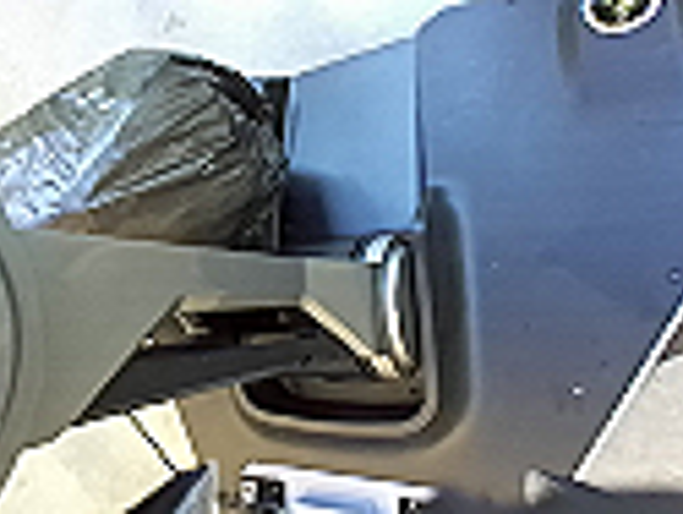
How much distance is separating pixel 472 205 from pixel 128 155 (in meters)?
0.296

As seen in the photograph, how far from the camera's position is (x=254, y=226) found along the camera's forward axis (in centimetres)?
44.9

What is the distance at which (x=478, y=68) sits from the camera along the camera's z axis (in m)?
0.476

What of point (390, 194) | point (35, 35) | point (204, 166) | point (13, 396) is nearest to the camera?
point (13, 396)

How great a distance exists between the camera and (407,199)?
1.636 feet

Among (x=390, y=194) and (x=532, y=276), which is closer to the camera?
(x=532, y=276)

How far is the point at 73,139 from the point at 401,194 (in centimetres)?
30.2

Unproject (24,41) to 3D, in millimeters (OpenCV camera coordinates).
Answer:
(-818, -560, 1218)

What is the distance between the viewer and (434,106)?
0.492 meters

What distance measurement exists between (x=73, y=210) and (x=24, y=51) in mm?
1167

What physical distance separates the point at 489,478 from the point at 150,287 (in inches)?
13.38

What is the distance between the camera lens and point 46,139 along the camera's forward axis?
15.07 inches

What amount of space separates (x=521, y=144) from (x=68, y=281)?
395 mm

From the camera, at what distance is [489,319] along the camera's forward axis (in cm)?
43.2

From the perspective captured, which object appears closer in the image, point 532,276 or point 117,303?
point 117,303

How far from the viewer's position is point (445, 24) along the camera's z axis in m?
0.497

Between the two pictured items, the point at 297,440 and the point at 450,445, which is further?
the point at 297,440

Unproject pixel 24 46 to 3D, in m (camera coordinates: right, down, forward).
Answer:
(-0.817, -0.545, 1.217)

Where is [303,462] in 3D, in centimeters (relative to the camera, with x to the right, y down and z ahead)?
(-4.0, 21.3, 51.1)

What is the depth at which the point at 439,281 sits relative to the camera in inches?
17.73

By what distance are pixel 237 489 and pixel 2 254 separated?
1.570 feet

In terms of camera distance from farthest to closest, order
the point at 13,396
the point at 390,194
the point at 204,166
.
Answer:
1. the point at 390,194
2. the point at 204,166
3. the point at 13,396

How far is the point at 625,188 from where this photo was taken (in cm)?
41.5
